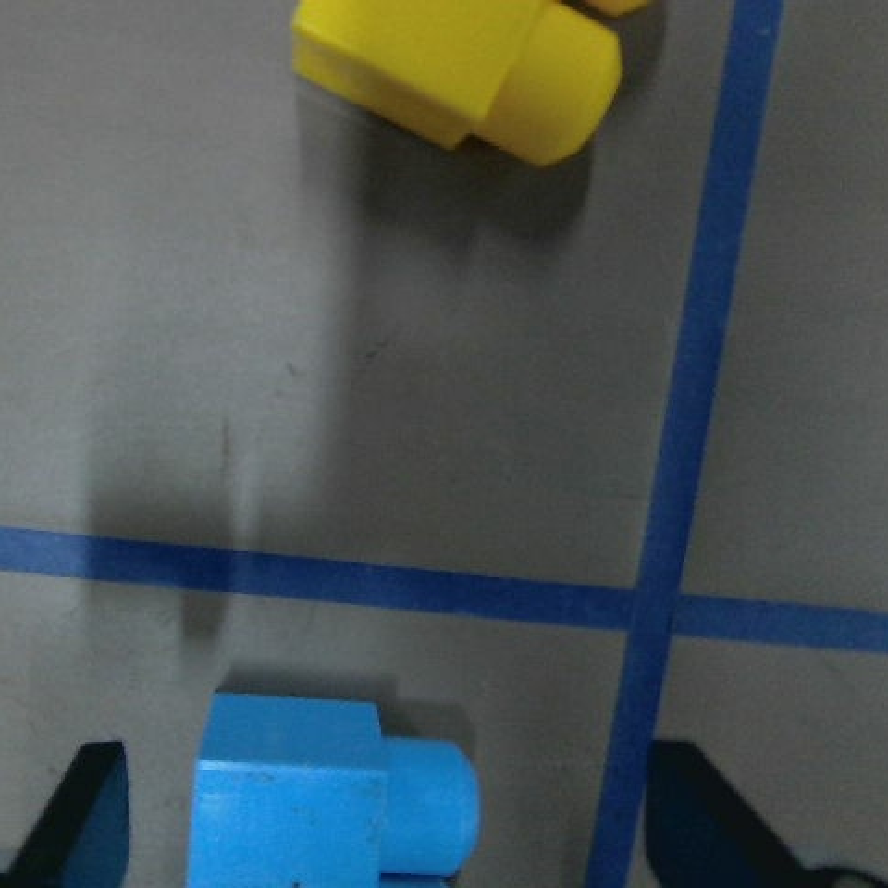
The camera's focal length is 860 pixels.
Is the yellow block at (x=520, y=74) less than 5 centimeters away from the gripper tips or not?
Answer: No
